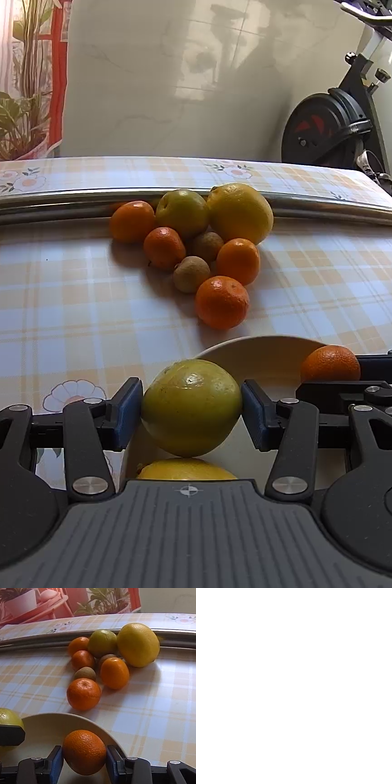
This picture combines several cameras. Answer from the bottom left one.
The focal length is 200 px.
Operator: Measured side to side, is the mandarin @ (84, 751) larger than 0.068 meters? Write 1 for yes and 0 for no.
Robot: 0
Operator: camera to the mandarin @ (84, 751) distance pls
Measure in m. Answer in a sentence.
Robot: In this image, the depth of the mandarin @ (84, 751) is roughly 0.123 meters.
